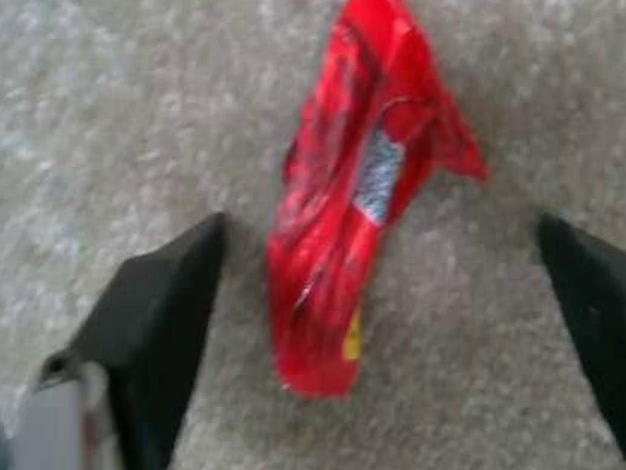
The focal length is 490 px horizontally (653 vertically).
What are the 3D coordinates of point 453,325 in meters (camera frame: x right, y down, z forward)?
(0.041, 0.020, 0.139)

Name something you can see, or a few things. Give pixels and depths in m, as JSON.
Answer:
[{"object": "crumpled red wrapper", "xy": [359, 209], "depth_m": 0.129}]

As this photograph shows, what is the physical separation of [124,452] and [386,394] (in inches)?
3.13

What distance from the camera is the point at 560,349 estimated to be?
13.7 cm

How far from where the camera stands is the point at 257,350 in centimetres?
14.5

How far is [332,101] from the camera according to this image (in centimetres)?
13.0

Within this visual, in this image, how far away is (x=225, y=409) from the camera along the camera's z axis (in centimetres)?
14.3

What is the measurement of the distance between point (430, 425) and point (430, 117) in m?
0.066

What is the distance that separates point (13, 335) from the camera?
5.72 inches

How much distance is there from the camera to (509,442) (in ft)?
0.452

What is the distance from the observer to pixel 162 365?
9.0cm

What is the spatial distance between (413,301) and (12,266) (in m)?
0.115

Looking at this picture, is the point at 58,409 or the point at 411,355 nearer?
the point at 58,409

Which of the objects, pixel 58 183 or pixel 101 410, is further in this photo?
pixel 58 183

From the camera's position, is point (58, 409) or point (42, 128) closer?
point (58, 409)

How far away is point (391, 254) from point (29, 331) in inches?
4.15

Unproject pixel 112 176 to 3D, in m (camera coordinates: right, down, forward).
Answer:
(-0.057, -0.013, 0.144)

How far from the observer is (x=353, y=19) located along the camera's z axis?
0.132m
